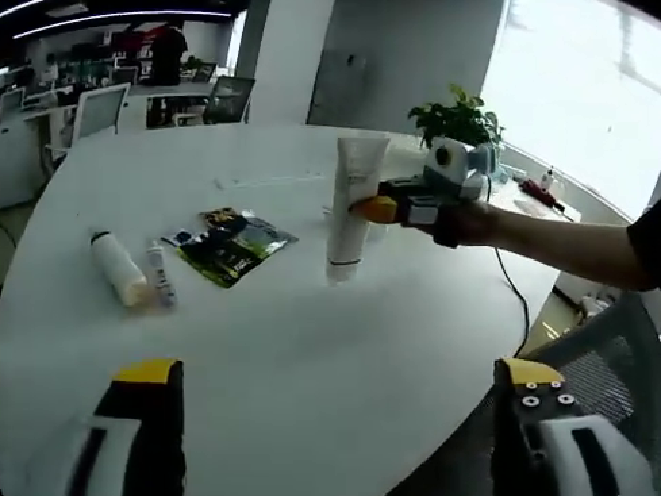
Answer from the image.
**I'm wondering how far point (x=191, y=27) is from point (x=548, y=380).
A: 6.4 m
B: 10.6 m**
A: 6.4 m

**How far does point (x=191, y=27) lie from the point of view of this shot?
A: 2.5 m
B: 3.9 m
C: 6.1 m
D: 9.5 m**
B: 3.9 m

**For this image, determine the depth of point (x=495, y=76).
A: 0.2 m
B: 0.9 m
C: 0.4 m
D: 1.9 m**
D: 1.9 m

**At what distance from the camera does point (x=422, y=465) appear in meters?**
0.2 m

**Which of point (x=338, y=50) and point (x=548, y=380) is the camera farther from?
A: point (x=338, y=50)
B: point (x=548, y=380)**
A: point (x=338, y=50)

